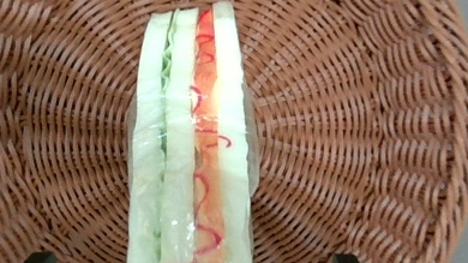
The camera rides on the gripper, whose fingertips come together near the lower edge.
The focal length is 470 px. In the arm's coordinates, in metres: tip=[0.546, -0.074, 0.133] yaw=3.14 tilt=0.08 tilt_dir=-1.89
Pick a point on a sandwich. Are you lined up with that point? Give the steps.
Sandwich: at (190, 166)
Going straight down, the gripper lands at: (198, 252)
Gap right in the image: about -0.004 m
Gap up in the image: about 0.028 m
Image right, in the arm's axes = (cos(yaw), sin(yaw)) = (cos(3.14), sin(3.14)) = (-1.000, 0.002)
Image up, in the arm's axes = (-sin(yaw), cos(yaw)) = (-0.002, -1.000)
Move = gap right * image right + gap up * image up = -0.004 * (-1.000, 0.002) + 0.028 * (-0.002, -1.000) = (0.004, -0.028) m
Goal = tip + move = (0.546, -0.074) + (0.004, -0.028) = (0.550, -0.102) m
Distance to move = sqrt(0.004^2 + (-0.028)^2) = 0.028 m
Lined up (within 0.02 m)? 0.028 >= 0.02, so no
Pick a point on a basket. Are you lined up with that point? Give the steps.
Basket: at (372, 35)
Going straight down, the gripper lands at: (198, 252)
Gap right in the image: about 0.098 m
Gap up in the image: about 0.086 m
Image right, in the arm's axes = (cos(yaw), sin(yaw)) = (cos(3.14), sin(3.14)) = (-1.000, 0.002)
Image up, in the arm's axes = (-sin(yaw), cos(yaw)) = (-0.002, -1.000)
Move = gap right * image right + gap up * image up = 0.098 * (-1.000, 0.002) + 0.086 * (-0.002, -1.000) = (-0.098, -0.086) m
Goal = tip + move = (0.546, -0.074) + (-0.098, -0.086) = (0.448, -0.160) m
Distance to move = sqrt((-0.098)^2 + (-0.086)^2) = 0.130 m
Lined up (within 0.02 m)? 0.130 >= 0.02, so no
